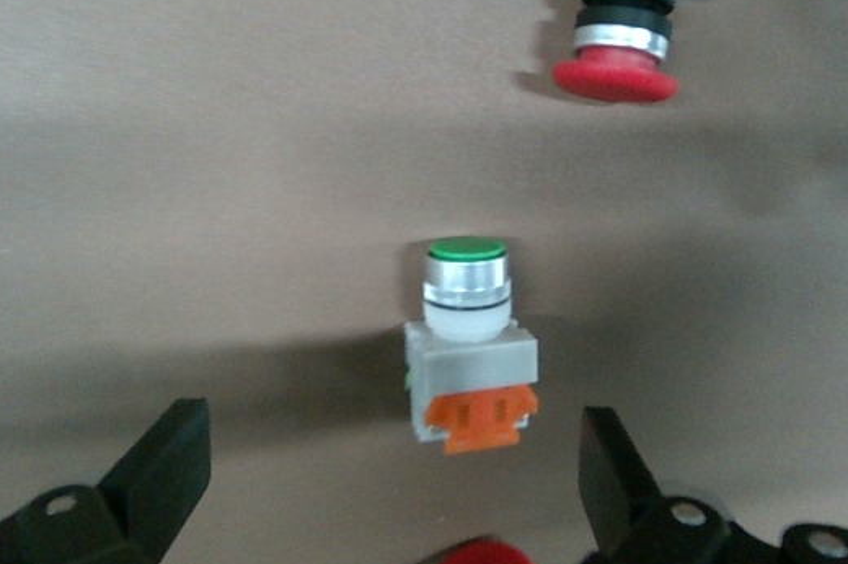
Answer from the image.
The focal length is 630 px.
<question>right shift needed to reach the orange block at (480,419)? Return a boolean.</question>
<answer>true</answer>
